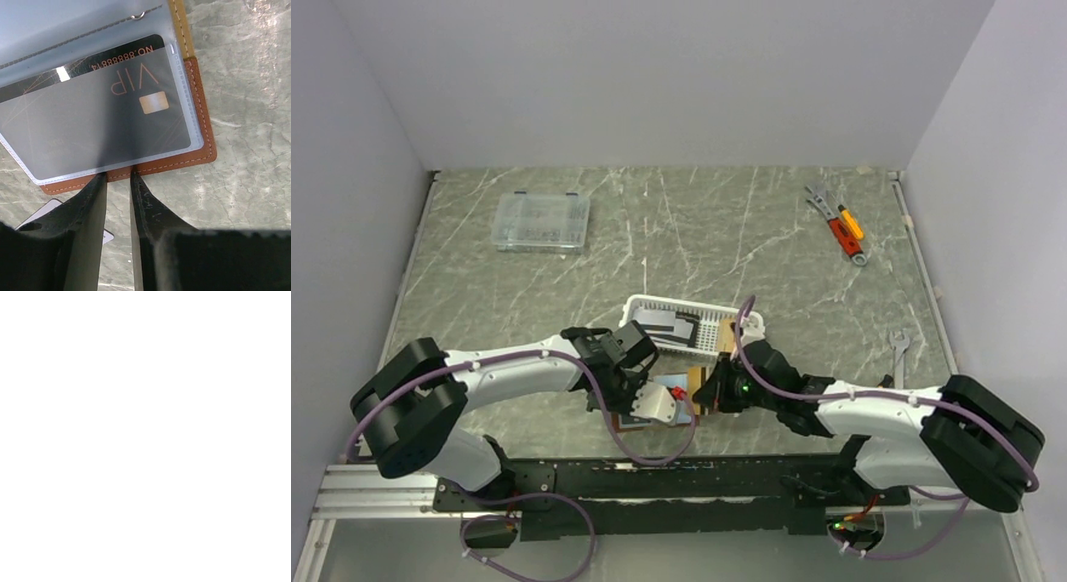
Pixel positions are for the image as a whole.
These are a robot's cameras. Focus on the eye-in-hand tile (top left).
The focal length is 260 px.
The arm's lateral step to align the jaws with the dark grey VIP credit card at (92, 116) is 10 mm left.
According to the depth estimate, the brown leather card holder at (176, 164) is 138 mm from the camera.
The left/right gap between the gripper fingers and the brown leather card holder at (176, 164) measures 31 mm right.
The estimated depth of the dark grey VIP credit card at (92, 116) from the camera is 116 mm.
